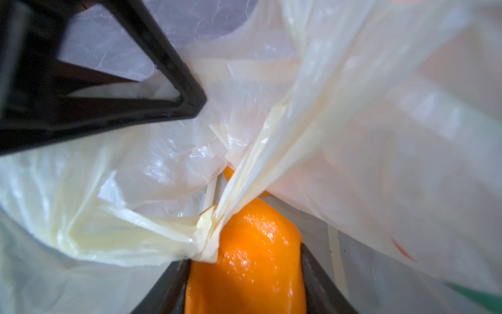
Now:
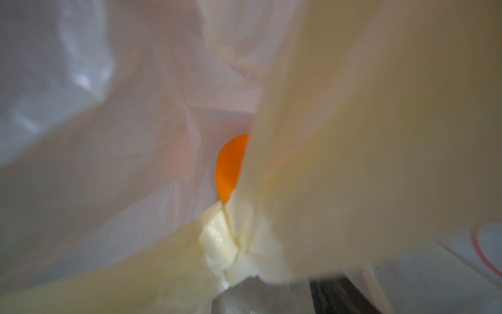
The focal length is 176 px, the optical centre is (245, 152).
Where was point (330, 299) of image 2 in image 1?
on the gripper
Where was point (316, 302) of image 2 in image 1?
on the gripper
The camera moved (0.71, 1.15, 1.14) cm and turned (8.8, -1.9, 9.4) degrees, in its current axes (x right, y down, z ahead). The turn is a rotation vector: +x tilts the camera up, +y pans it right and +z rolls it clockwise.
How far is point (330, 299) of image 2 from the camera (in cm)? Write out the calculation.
Same point in image 1: it moves with the camera, so can't triangulate
Depth by eye ≈ 7.0 cm
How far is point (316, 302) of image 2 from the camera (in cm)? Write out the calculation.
Same point in image 1: it moves with the camera, so can't triangulate
Depth by eye ≈ 8.2 cm
